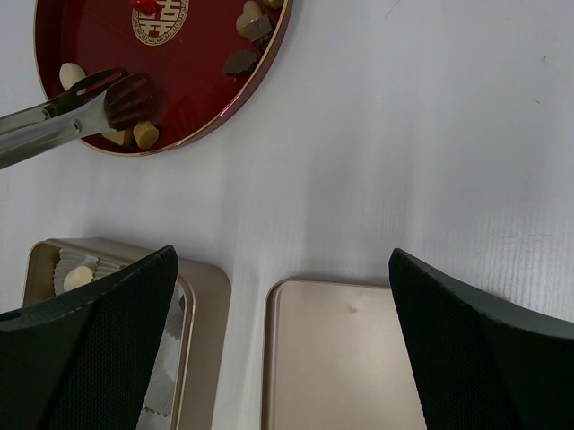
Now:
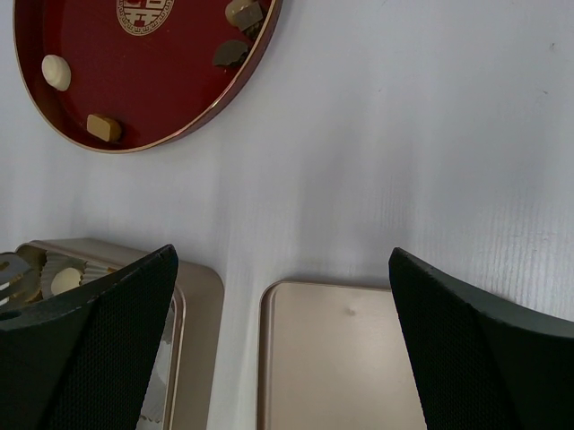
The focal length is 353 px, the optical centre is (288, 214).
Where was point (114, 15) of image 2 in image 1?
[129, 26]
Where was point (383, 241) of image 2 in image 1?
[385, 242]
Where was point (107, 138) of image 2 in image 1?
[120, 142]
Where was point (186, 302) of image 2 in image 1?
[195, 297]
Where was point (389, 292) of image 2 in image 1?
[390, 291]
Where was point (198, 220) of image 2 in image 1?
[207, 221]
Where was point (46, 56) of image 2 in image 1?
[63, 64]
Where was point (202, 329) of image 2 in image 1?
[210, 325]
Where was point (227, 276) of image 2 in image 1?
[234, 274]
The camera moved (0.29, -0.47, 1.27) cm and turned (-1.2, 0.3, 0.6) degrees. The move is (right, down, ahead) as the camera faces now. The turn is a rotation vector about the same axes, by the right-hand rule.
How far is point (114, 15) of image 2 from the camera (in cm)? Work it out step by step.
Same point in image 1: (129, 26)
Lens distortion: small
With the camera's turn undone = (129, 26) rotated by (1.2, -0.3, -0.6) degrees = (123, 18)
Shift in x = 123 - 114 = 9 px, too small to triangulate
Estimated depth: about 34.2 cm
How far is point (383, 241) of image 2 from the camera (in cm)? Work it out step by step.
Same point in image 1: (385, 242)
Lens distortion: small
With the camera's turn undone = (385, 242) rotated by (1.2, -0.3, -0.6) degrees = (383, 234)
Shift in y = 234 - 241 = -7 px, too small to triangulate
Estimated depth: about 25.1 cm
